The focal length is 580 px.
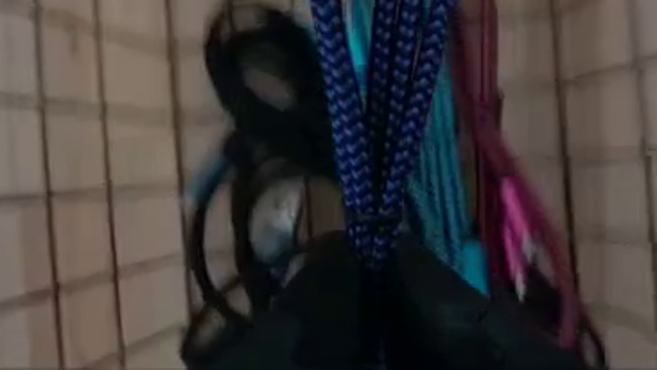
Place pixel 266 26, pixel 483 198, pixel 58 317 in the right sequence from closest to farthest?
pixel 483 198 → pixel 266 26 → pixel 58 317

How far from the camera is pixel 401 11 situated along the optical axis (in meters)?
0.101

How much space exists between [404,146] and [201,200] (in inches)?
5.75

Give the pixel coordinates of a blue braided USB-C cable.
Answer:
(383, 33)

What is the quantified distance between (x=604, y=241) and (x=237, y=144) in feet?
0.471

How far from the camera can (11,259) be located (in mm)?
240

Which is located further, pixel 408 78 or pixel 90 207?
pixel 90 207

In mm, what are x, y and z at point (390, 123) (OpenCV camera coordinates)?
(11, -11, 101)

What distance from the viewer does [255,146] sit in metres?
0.220

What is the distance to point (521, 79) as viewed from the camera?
0.220 m

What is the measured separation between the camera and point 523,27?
0.219m

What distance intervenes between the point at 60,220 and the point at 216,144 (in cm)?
7.3

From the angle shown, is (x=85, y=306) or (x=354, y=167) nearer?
(x=354, y=167)

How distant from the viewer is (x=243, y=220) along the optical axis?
22.4cm

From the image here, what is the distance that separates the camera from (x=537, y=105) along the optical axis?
0.721 feet

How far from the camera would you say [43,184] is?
0.238 metres

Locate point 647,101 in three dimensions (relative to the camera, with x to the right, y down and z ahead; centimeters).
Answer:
(11.9, -3.1, 21.7)

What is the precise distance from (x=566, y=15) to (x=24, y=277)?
24.0cm
